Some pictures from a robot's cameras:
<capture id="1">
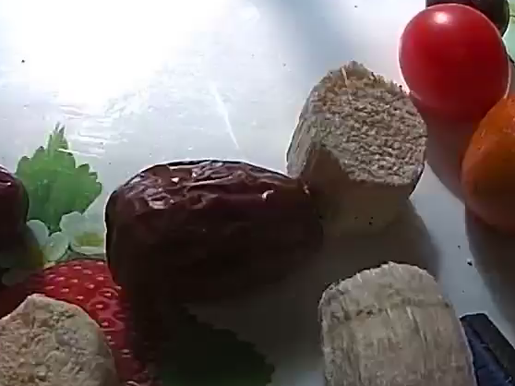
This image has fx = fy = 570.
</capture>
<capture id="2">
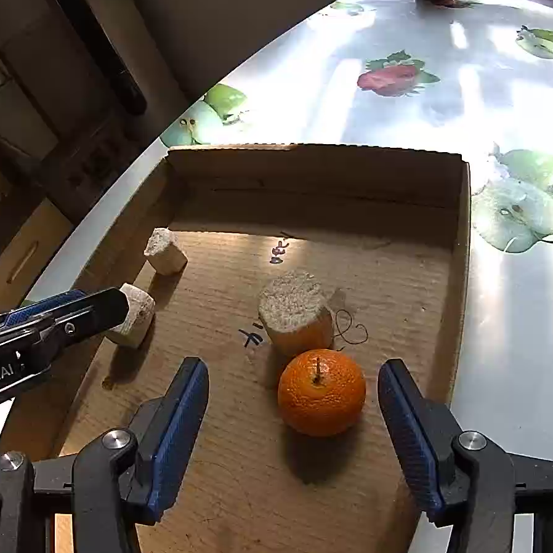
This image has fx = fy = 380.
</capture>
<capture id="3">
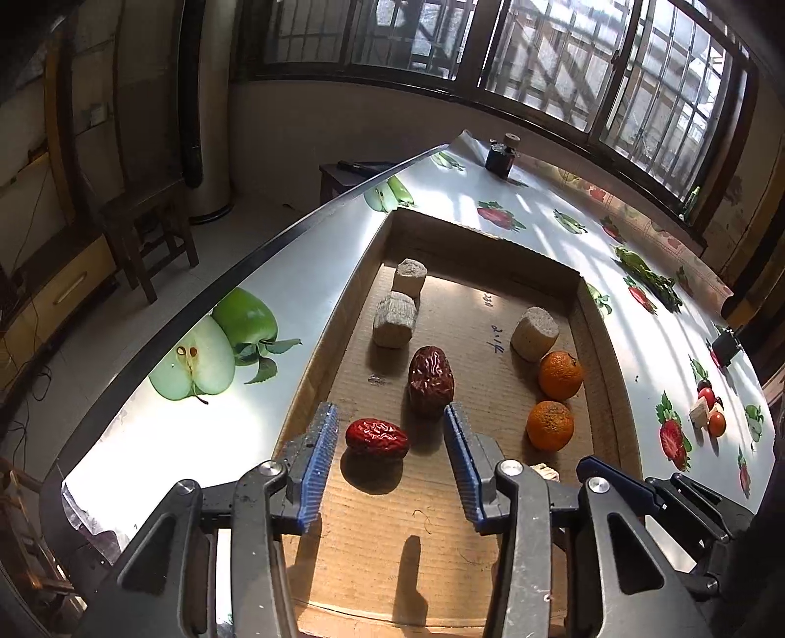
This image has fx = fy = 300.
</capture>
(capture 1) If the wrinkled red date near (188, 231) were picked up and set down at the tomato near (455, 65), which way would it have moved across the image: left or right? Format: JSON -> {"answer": "right"}
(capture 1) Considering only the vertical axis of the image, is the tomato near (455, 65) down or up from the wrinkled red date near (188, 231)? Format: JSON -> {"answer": "up"}
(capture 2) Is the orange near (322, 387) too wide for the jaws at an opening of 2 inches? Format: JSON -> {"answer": false}
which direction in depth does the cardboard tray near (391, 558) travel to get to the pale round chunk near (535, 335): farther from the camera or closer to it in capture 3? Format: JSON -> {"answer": "farther"}
